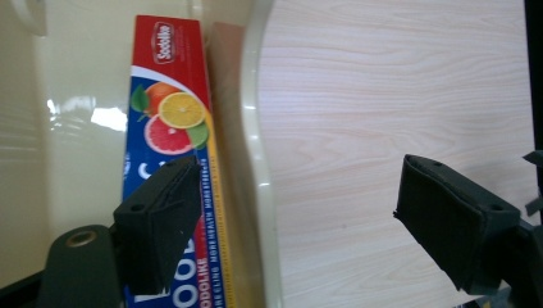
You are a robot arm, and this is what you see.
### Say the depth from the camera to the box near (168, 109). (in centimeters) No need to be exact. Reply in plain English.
The depth of the box near (168, 109) is 18 centimeters.

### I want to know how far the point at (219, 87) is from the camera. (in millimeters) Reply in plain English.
Seen from the camera, the point at (219, 87) lies at a depth of 198 millimeters.

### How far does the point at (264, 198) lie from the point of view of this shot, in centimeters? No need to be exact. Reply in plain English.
The point at (264, 198) sits 15 centimeters from the camera.

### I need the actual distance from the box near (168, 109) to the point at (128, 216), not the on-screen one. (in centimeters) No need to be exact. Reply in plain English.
As the crow flies, the box near (168, 109) to the point at (128, 216) is 13 centimeters.

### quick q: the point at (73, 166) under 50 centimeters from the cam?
yep

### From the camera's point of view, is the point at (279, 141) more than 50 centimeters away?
nope

